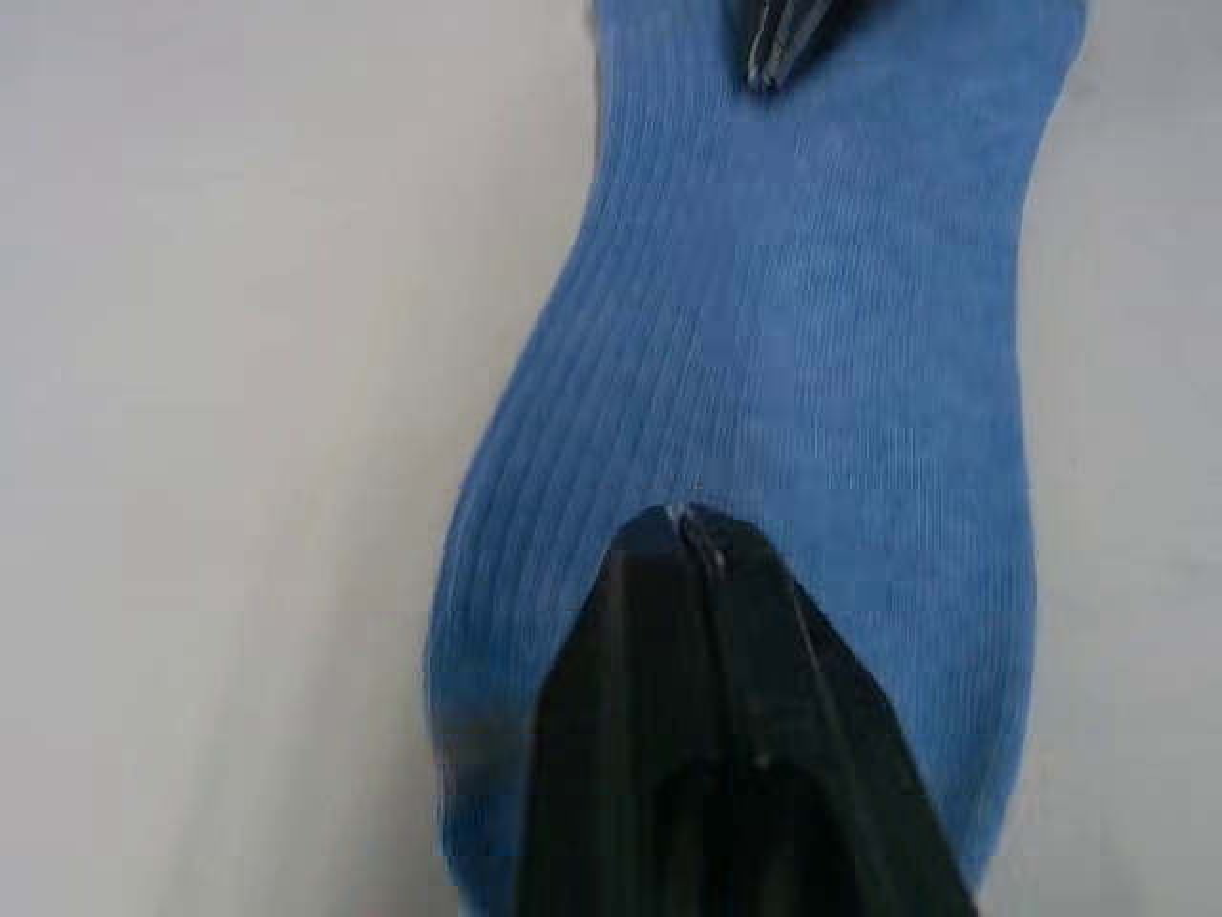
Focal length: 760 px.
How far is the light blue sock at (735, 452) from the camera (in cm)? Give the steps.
Physical size ~ 8.3 cm
Opposite edges: (488, 433), (1026, 476)
Apparent size = sqrt((1026 - 488)**2 + (476 - 433)**2) = 540 px
Depth = focal length * physical size / apparent size = 760 * 8.3 / 540 = 11.7 cm
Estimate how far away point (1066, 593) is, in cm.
10.8
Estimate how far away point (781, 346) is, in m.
0.119
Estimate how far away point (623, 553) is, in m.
0.075
